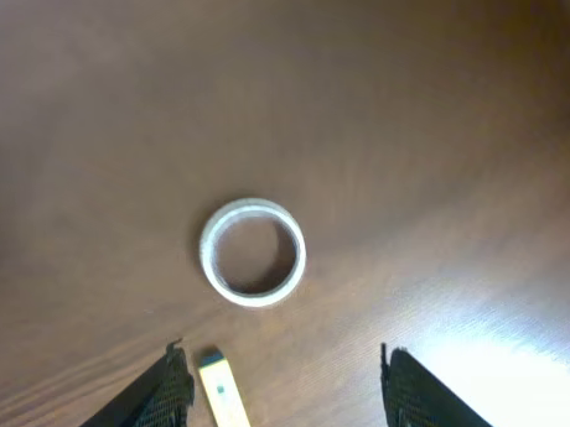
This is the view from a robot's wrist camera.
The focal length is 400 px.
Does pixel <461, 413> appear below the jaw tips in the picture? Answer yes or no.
yes

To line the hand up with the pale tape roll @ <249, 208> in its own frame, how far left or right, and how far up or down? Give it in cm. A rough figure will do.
left 4 centimetres and down 7 centimetres

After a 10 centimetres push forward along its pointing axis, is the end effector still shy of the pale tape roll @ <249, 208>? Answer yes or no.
yes

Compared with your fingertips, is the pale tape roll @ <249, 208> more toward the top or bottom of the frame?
top

